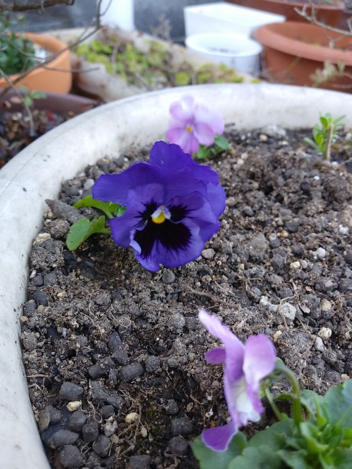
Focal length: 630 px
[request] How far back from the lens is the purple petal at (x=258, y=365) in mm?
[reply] Around 201 millimetres.
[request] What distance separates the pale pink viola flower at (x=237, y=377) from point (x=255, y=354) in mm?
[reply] Around 11 millimetres.
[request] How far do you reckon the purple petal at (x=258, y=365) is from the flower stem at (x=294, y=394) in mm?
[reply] Around 24 millimetres.
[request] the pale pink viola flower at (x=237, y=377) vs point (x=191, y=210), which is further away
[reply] Point (x=191, y=210).
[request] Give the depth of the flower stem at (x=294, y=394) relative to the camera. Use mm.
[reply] Around 215 millimetres.
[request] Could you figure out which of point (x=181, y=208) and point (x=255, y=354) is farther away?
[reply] Point (x=181, y=208).
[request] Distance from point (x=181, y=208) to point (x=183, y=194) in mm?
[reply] Around 8 millimetres.
